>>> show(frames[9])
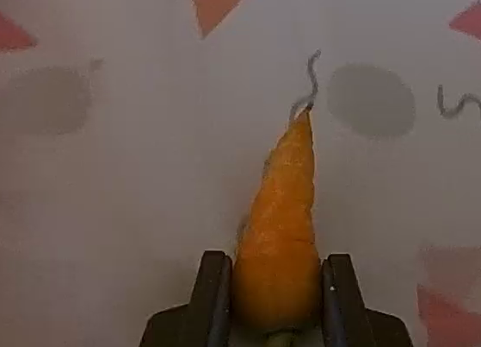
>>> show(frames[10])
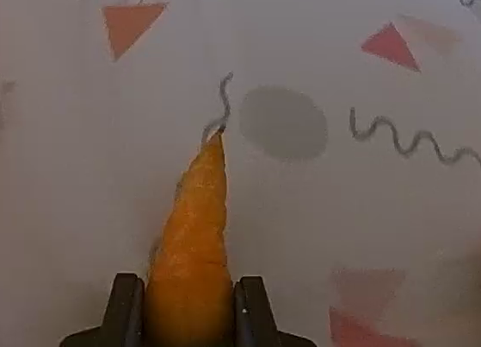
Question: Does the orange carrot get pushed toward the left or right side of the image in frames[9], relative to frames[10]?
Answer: right

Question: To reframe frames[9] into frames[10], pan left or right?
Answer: right

